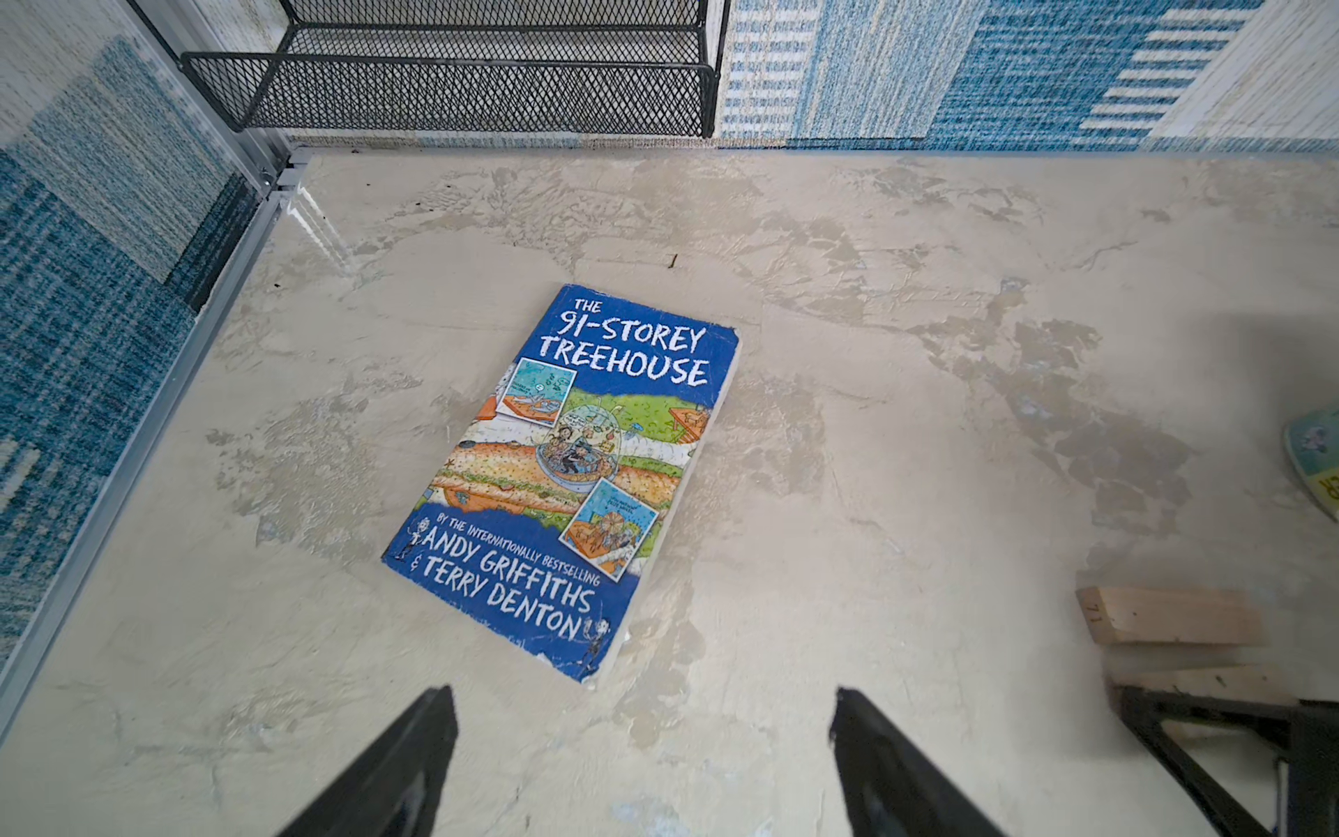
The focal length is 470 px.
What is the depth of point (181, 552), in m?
0.27
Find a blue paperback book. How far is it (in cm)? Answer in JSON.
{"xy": [537, 524], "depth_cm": 24.5}
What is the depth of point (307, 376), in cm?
32.4
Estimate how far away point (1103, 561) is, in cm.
26.3
